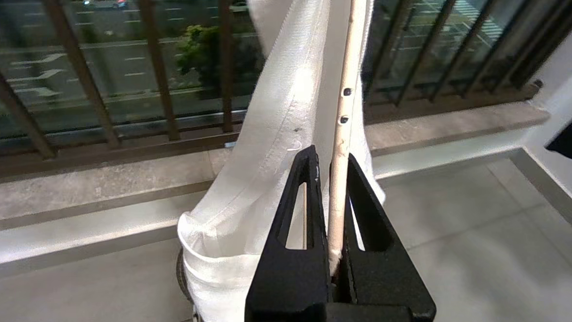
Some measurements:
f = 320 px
[request] Give me the range from the camera to point (75,55). A rough figure will do.
[reply] roughly 56 centimeters
[request] For this photo, is point (525,18) or point (545,91) closer to the camera?
[reply] point (525,18)
[request] Q: distance between point (67,277) and point (500,224)? A rough figure will do.
[reply] roughly 140 centimeters
[request] Say which is more distant from the camera: point (500,224) or point (67,277).
[reply] point (500,224)
[request] Point (75,55) and point (525,18): distance? A rough figure will do.
[reply] roughly 110 centimeters
[request] quick check: point (540,34) or point (449,18) closer to cam?
[reply] point (449,18)
